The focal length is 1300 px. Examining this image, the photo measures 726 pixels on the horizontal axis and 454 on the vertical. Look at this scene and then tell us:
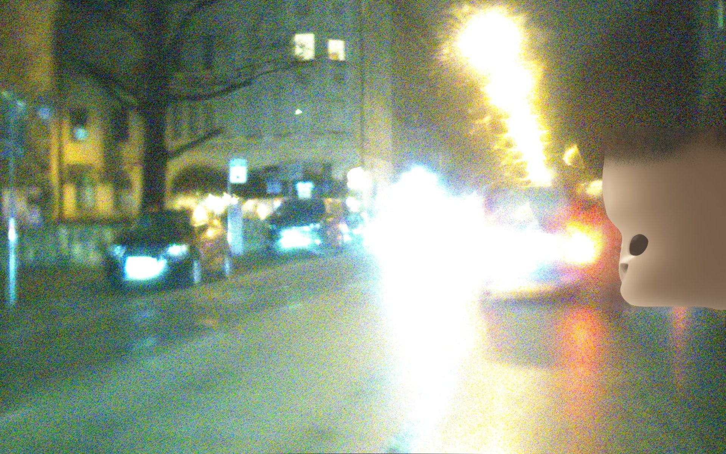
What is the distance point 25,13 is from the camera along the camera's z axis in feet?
106

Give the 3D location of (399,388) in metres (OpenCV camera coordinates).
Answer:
(0.34, 1.45, 11.34)

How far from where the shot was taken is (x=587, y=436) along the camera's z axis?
8.92 meters

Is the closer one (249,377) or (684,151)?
(249,377)

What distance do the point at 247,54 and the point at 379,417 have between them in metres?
59.7

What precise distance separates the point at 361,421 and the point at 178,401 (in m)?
1.73

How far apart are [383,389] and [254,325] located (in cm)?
595

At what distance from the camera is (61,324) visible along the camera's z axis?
1836 centimetres

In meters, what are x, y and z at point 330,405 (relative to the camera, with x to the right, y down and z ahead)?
(-0.24, 1.44, 10.23)

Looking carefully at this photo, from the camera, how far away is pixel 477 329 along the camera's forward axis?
1673 cm

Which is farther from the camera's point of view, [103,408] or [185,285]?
[185,285]

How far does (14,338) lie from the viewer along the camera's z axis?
638 inches

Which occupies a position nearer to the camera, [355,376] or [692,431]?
[692,431]

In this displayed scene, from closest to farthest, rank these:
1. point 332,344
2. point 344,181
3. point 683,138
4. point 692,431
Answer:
point 692,431 → point 332,344 → point 683,138 → point 344,181

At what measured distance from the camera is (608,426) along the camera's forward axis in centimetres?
928

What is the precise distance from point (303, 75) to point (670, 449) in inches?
2332

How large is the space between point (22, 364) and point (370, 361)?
11.8ft

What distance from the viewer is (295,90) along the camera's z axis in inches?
2640

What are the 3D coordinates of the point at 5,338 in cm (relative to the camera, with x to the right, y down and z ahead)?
(-447, 145, 1629)

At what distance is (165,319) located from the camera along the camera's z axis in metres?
25.0

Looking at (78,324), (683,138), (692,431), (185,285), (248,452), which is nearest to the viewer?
(248,452)

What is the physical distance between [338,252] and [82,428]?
103 ft

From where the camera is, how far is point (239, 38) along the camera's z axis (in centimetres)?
6804
